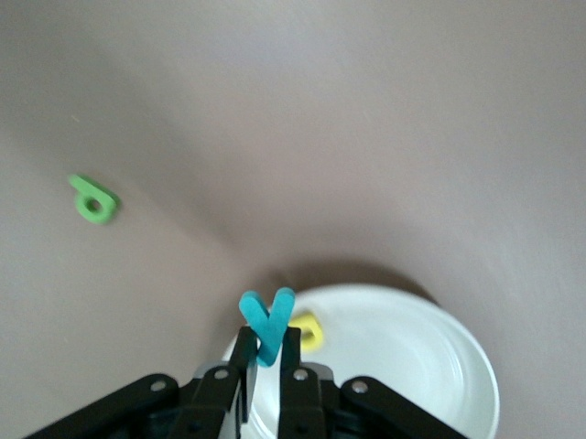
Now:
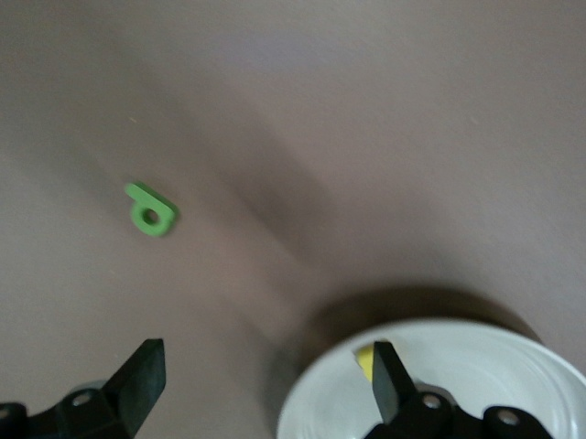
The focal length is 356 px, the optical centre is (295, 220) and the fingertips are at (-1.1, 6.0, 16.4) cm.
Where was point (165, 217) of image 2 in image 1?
[107, 205]
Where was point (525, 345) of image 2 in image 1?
[430, 312]
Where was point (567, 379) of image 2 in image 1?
[464, 343]
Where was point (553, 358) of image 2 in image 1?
[453, 325]
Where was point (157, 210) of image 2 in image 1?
[99, 200]
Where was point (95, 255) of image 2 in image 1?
[43, 243]
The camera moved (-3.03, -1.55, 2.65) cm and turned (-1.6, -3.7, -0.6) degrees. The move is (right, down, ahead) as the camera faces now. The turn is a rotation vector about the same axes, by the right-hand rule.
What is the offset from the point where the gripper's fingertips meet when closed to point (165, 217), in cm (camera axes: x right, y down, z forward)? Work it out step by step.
Match in image 1: (107, 205)
Lens distortion: small
With the camera's turn undone = (107, 205) rotated by (1.6, 3.7, 0.6) degrees = (135, 194)
Disparity in x = 135 - 165 = -30 px
Pixels from centre = 135 - 295 = -160 px
Depth = (focal length * move right - pixels from centre * move ahead) / disparity = (356 * (-3.03) - (-160) * 2.65) / (-30) = (-1078.68 - (-424)) / (-30) = -654.68 / (-30) = 21.8 cm
Right of the camera = (x - centre x) * depth / focal length = (165 - 295) * 21.8 / 356 = -8.0 cm
Down from the camera = (y - centre y) * depth / focal length = (217 - 220) * 21.8 / 356 = -0.2 cm
From the fingertips = (right, down, depth) - fingertips = (-8.0, -0.2, 21.8) - (-1.1, 6.0, 16.4) = (-6.9, -6.2, 5.4) cm
Is that point where the fingertips would close? no
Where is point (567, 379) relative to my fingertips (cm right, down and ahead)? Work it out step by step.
Match in image 1: (464, 343)
Lens distortion: small
With the camera's turn undone = (464, 343) rotated by (1.6, 3.7, 0.6) degrees = (490, 338)
Disparity in x = 490 - 567 = -77 px
Pixels from centre = 490 - 295 = 195 px
Depth = (focal length * move right - pixels from centre * move ahead) / disparity = (356 * (-3.03) - 195 * 2.65) / (-77) = (-1078.68 - 516.75) / (-77) = -1595.43 / (-77) = 20.7 cm
Right of the camera ≈ 16.0 cm
Down from the camera ≈ 9.4 cm
From the fingertips = (right, down, depth) - fingertips = (16.0, 9.4, 20.7) - (-1.1, 6.0, 16.4) = (17.1, 3.4, 4.3) cm
Is that point where the fingertips would close? no
